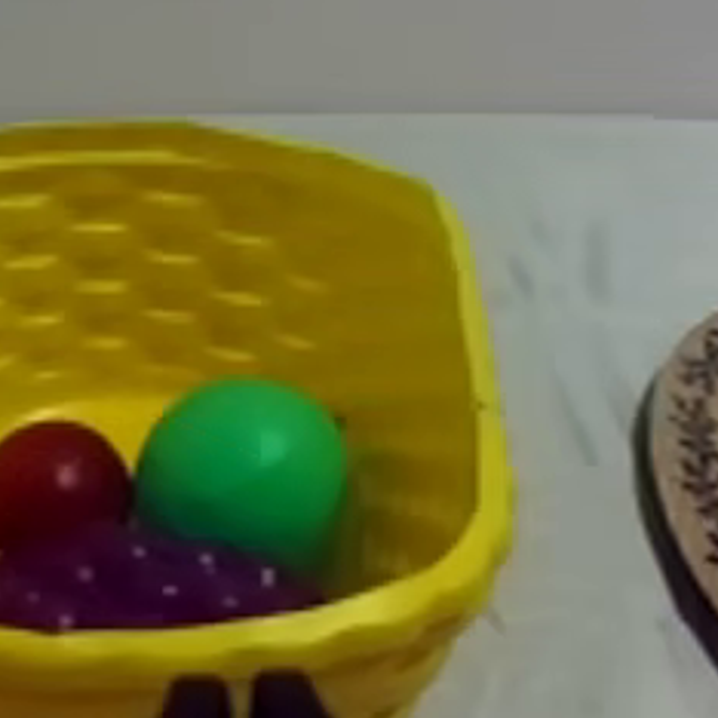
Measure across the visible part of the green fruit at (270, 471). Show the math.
Real size ~ 5.8 cm
Edges: (149, 436), (346, 494)
Size in the image = sqrt((346 - 149)**2 + (494 - 436)**2) = 205 px
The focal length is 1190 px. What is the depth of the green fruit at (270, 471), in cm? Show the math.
Distance from the camera = focal length * real size / size in the image = 1190 * 5.8 / 205 = 33.7 cm
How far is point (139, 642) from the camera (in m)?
0.212
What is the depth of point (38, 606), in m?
0.277
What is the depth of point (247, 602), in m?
0.285
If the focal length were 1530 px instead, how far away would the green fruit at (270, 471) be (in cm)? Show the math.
Distance from the camera = focal length * real size / size in the image = 1530 * 5.8 / 205 = 43.3 cm
